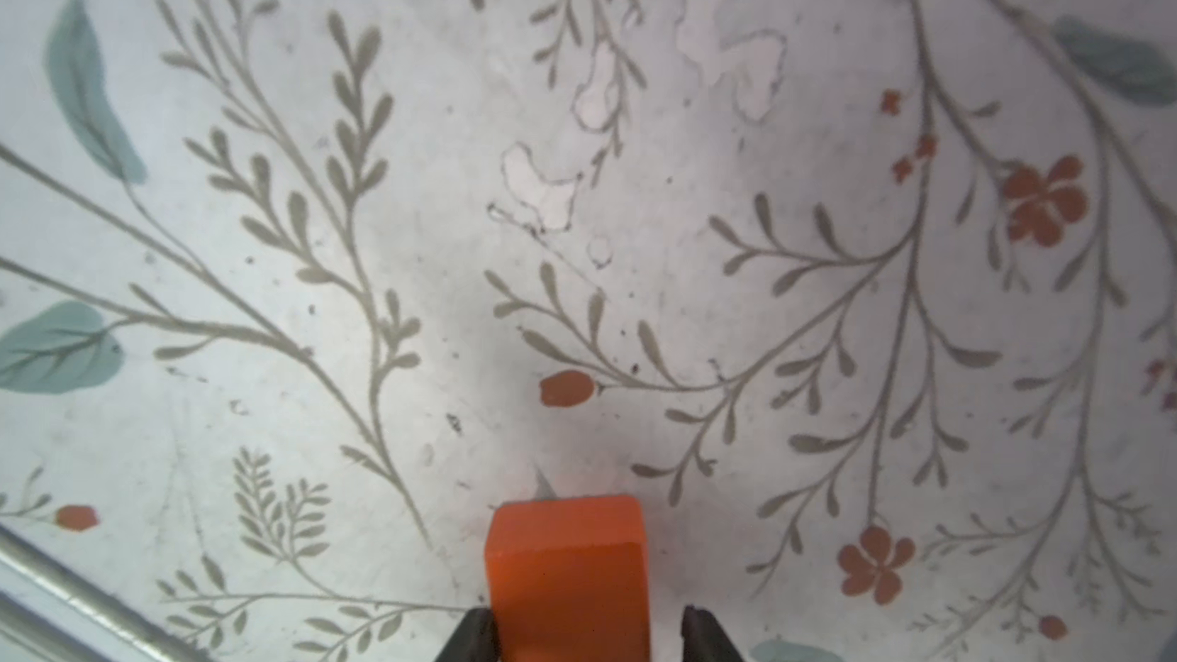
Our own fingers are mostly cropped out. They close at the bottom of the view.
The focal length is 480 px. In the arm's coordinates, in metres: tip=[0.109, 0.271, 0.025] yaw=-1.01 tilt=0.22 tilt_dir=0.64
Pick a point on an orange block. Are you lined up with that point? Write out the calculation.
Orange block: at (574, 653)
Going straight down, the gripper lands at: (585, 638)
Gap right in the image ≈ -0.002 m
Gap up in the image ≈ -0.001 m
Image right, in the arm's axes = (cos(yaw), sin(yaw)) = (cos(-1.01), sin(-1.01)) = (0.532, -0.847)
Image up, in the arm's axes = (-sin(yaw), cos(yaw)) = (0.847, 0.532)
Move = gap right × image right + gap up × image up = -0.002 × (0.532, -0.847) + (-0.001) × (0.847, 0.532) = (-0.002, 0.001) m
Target = tip + move = (0.109, 0.271) + (-0.002, 0.001) = (0.107, 0.272) m
Distance to move = √((-0.002)² + 0.001²) = 0.002 m
Lined up (within 0.02 m)? 0.002 < 0.02, so yes
